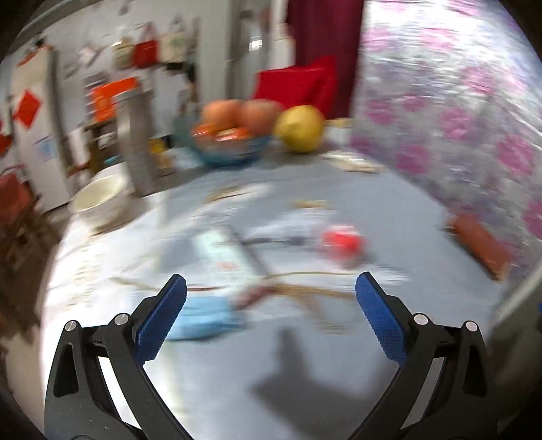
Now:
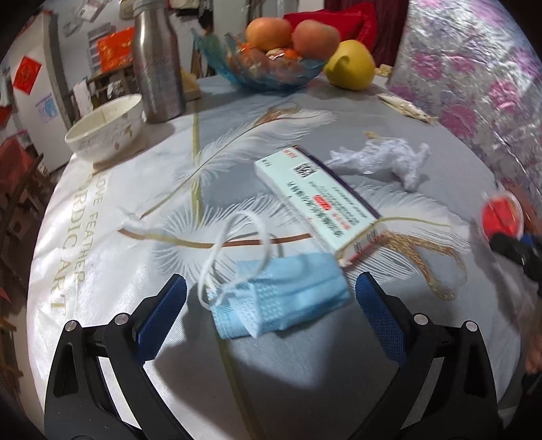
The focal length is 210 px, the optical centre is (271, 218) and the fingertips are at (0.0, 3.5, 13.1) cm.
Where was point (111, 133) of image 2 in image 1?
[105, 208]
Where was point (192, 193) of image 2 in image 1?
[158, 257]
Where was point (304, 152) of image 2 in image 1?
[231, 229]
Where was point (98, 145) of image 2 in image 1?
[96, 216]
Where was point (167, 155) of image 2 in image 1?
[145, 228]
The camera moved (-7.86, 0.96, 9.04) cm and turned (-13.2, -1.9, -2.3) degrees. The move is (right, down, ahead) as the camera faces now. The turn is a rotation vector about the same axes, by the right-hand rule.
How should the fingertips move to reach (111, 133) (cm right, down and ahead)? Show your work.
In image 1: (105, 208)
Lens distortion: too large to triangulate
Depth ≈ 17.0 cm
Right of the camera ≈ -18.0 cm
Down from the camera ≈ -9.6 cm
From the fingertips = (right, down, depth) - fingertips = (-18.0, -9.6, 17.0) - (0.0, 3.5, 13.1) = (-18.0, -13.1, 3.9) cm
Between the fingers? no
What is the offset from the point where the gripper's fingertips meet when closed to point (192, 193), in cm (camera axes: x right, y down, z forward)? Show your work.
In image 1: (158, 257)
Lens distortion: too large to triangulate
Depth ≈ 17.1 cm
Right of the camera ≈ -6.8 cm
Down from the camera ≈ -2.1 cm
From the fingertips = (right, down, depth) - fingertips = (-6.8, -2.1, 17.1) - (0.0, 3.5, 13.1) = (-6.8, -5.6, 4.0) cm
Between the fingers? no
